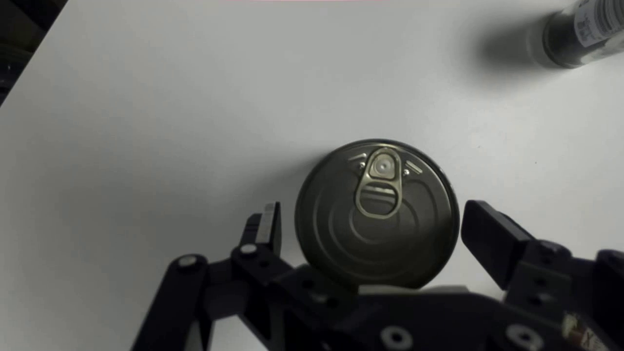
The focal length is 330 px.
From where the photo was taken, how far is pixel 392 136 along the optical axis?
0.25 metres

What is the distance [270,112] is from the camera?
26.0cm

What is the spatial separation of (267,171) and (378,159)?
12.8 centimetres

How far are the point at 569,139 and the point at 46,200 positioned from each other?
1.357 feet

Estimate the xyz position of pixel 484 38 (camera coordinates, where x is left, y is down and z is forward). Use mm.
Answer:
(-131, -100, 246)

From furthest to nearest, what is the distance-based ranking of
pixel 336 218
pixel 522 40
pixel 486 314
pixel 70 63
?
pixel 70 63 > pixel 522 40 > pixel 336 218 > pixel 486 314

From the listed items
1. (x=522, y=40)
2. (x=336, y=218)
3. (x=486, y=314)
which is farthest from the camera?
(x=522, y=40)

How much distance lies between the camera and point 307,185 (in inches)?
6.15

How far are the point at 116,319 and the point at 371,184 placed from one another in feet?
0.84

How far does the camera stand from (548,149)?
24.7 centimetres

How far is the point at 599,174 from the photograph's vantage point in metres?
0.24

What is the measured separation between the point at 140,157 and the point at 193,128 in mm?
50

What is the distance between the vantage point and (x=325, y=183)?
0.15 m

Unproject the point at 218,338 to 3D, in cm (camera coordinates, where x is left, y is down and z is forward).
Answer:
(7.2, 13.4, 27.3)

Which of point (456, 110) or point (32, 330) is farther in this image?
point (32, 330)

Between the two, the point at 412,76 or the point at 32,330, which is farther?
the point at 32,330

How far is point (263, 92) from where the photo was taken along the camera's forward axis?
0.26 metres

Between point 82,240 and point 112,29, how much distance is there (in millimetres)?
173

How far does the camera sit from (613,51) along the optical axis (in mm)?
204

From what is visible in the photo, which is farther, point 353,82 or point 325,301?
point 353,82

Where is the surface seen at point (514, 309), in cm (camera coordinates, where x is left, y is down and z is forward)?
(-4.9, 3.2, 7.9)

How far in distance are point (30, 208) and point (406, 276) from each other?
304mm

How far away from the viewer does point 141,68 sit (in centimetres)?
26.5
